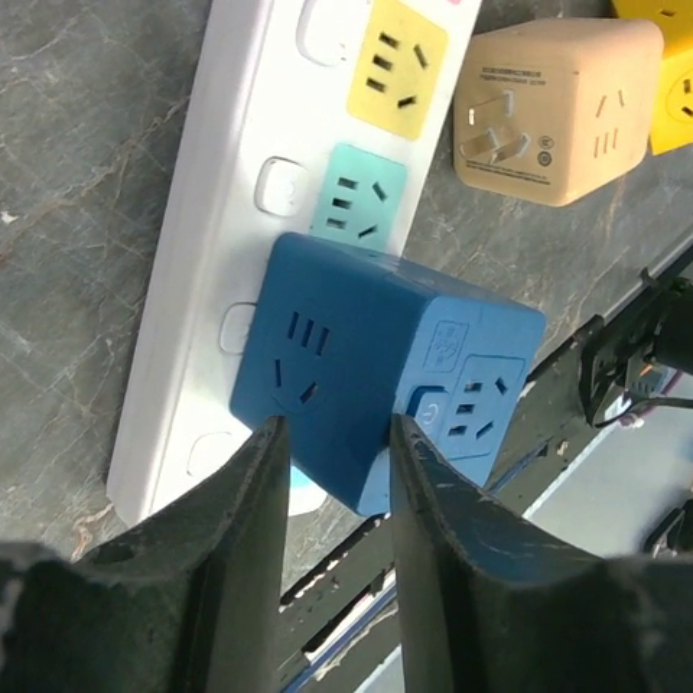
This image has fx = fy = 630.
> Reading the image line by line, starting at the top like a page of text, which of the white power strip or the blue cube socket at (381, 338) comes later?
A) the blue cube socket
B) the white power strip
A
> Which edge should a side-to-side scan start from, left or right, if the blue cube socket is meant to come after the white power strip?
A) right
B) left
B
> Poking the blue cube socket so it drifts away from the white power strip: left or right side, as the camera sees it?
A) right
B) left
B
